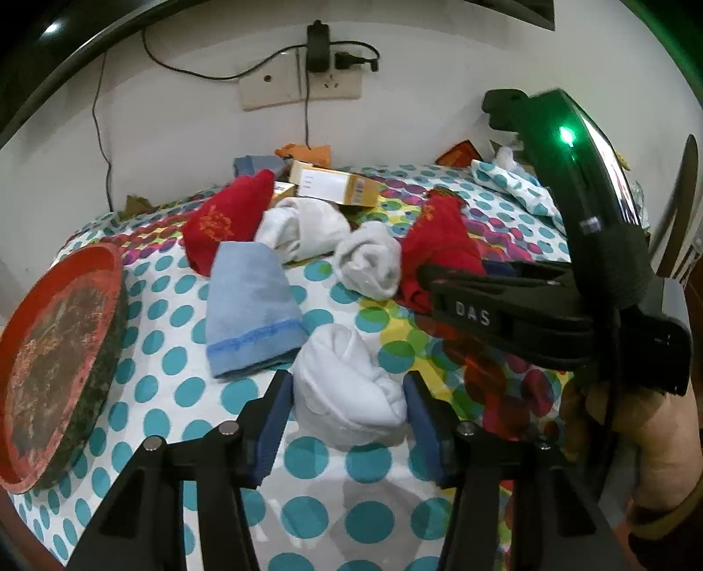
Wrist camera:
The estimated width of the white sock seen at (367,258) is 2.0 inches.
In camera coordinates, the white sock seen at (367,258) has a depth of 7.1 inches.
